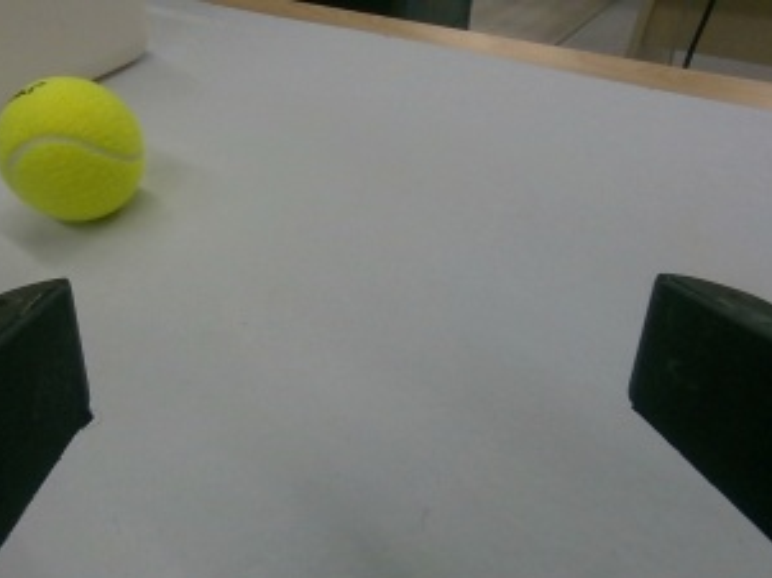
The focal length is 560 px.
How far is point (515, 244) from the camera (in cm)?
24.8
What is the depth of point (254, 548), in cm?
15.8
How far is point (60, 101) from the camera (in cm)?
23.9
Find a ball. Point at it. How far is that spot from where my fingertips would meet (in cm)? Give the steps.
Where the fingertips would meet: pixel (362, 338), depth ≈ 11.2 cm
Ball: pixel (70, 149), depth ≈ 23.9 cm
Ahead = object depth − fingertip depth = 23.9 − 11.2 = 12.7 cm
Right of the fingertips ≈ -11.6 cm
Down from the fingertips ≈ -7.4 cm
Straight-line distance = √(ahead² + right² + down²) = √(12.7² + (-11.6)² + (-7.4)²) = 18.7 cm
